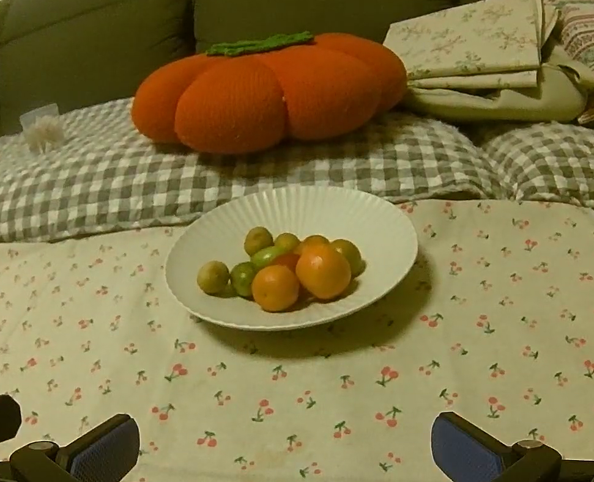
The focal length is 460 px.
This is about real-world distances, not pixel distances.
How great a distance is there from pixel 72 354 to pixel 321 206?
0.908 feet

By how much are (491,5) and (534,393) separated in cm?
65.7

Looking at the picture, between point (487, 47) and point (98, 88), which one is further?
point (98, 88)

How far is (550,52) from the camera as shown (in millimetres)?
591

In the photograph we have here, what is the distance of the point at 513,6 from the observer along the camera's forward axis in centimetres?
61.3

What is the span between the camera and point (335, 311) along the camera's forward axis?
31.7cm

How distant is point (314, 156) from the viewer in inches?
20.92

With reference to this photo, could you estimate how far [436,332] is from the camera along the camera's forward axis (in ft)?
1.086

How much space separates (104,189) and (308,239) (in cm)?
29.2

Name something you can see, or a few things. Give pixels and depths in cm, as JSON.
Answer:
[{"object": "white ribbed plate", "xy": [347, 216], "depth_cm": 44.4}, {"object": "cherry-print tablecloth", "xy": [500, 350], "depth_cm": 30.5}]

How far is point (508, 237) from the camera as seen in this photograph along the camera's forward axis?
423 mm

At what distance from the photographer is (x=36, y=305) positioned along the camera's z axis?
1.413 ft

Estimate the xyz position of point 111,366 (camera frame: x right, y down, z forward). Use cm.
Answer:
(-14.9, 9.8, 33.5)

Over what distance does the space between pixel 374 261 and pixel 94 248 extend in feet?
1.101

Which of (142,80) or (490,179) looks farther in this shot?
(142,80)

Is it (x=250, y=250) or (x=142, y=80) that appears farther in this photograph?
(x=142, y=80)

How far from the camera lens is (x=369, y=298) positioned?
0.319 m

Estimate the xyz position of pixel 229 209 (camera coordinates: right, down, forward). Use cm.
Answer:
(-6.9, -3.2, 46.2)
